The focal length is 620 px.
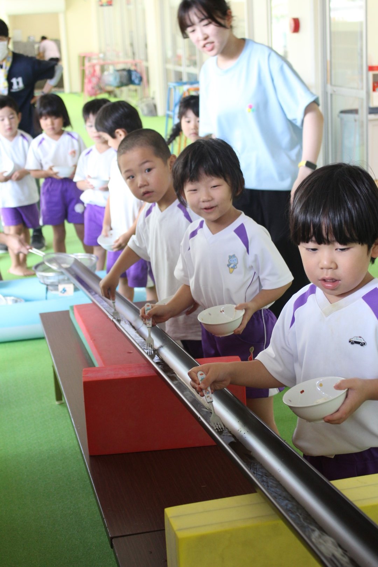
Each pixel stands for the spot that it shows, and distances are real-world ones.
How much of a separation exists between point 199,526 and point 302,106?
6.63 feet

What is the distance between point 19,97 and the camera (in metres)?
5.16

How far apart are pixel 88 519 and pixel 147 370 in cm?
73

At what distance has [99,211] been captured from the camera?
3.93 m

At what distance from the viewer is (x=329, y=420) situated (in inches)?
41.3

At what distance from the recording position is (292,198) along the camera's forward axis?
125cm

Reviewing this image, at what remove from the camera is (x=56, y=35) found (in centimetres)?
2288

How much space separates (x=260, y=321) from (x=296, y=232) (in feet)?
2.47

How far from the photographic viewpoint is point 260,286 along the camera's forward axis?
189cm

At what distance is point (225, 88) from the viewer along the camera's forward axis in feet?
8.64

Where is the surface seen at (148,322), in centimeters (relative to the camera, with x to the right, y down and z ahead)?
(-11, 10, 167)

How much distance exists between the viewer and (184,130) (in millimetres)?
3932

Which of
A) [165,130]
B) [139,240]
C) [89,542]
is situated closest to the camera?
[89,542]

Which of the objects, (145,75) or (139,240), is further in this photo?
(145,75)

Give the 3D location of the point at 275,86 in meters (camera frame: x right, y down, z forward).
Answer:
(0.35, -0.81, 2.55)

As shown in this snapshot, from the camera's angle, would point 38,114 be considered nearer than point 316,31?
Yes

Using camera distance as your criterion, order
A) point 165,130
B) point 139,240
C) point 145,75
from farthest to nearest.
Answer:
point 145,75 > point 165,130 > point 139,240

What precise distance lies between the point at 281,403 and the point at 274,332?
4.29 ft

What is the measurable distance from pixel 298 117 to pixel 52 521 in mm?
1769

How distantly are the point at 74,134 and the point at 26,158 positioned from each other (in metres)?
0.41

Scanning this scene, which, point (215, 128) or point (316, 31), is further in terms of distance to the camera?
point (316, 31)

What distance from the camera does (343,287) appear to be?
1.16 metres

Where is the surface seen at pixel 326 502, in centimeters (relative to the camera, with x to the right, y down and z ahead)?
(18, 28, 81)
